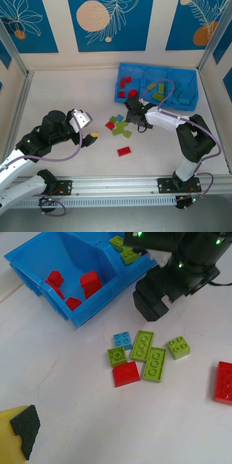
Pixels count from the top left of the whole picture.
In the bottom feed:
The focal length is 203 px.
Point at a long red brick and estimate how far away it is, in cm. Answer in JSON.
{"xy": [226, 382], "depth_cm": 31.8}
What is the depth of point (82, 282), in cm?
45.0
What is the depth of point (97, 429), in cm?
32.9
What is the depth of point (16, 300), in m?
0.54
